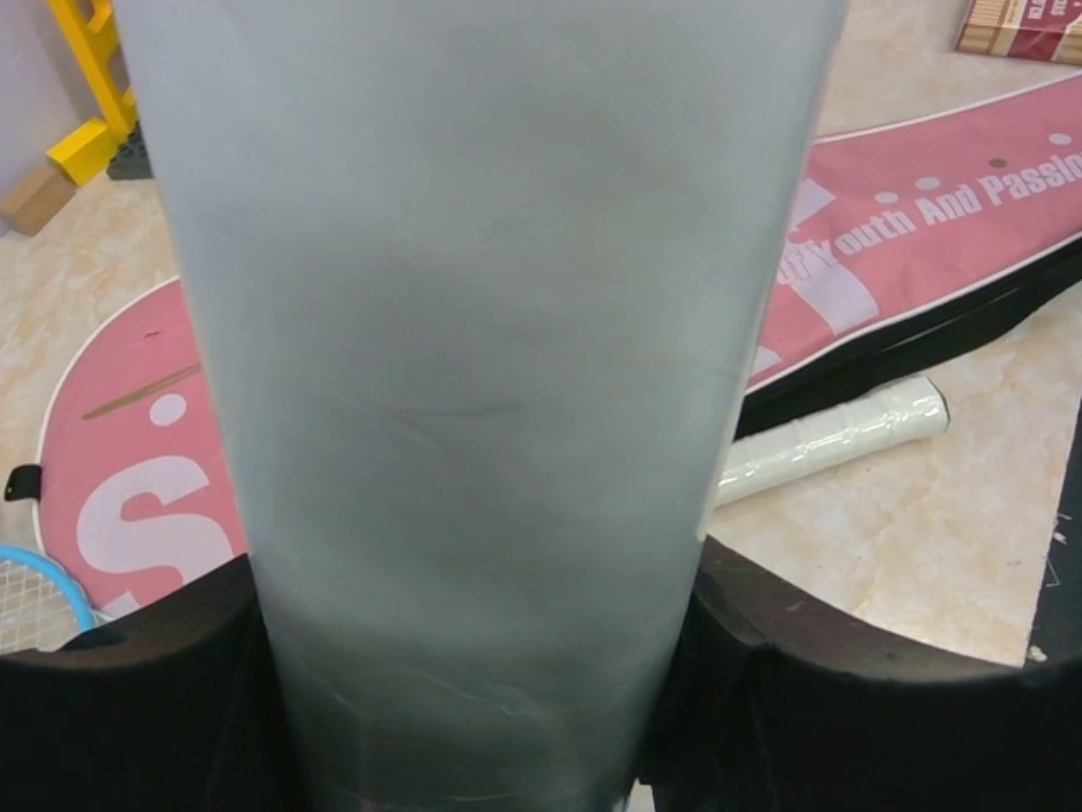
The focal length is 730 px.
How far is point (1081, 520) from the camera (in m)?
0.331
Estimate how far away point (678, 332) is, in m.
0.061
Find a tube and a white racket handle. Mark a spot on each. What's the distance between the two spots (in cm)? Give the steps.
Tube: at (480, 181), depth ≈ 5.1 cm
White racket handle: at (898, 415), depth ≈ 34.2 cm
Offset in the image plane ≈ 19.4 cm
Depth offset = 34.2 − 5.1 = 29.1 cm
Straight-line distance = √(offset in the image plane² + depth offset²) = √(19.4² + 29.1²) = 35.0 cm
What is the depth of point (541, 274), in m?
0.055
